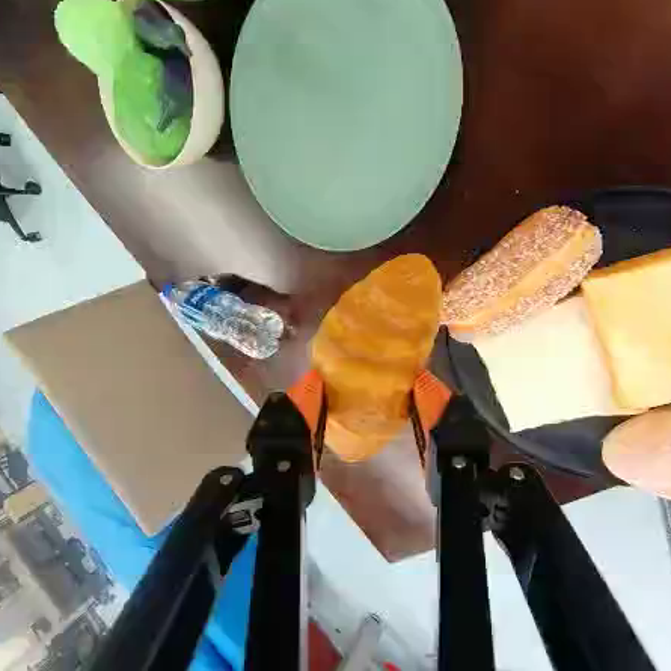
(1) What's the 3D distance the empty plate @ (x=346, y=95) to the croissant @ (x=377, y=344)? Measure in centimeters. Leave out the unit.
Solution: 28.8
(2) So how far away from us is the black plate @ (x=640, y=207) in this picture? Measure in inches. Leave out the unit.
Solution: 10.4
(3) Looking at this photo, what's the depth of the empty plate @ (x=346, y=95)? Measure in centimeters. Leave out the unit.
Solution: 34.2
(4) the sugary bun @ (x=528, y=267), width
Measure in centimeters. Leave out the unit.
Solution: 6.1
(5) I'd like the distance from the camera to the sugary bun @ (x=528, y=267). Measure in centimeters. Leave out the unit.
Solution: 25.8
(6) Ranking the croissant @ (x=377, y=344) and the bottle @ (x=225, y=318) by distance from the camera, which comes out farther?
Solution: bottle
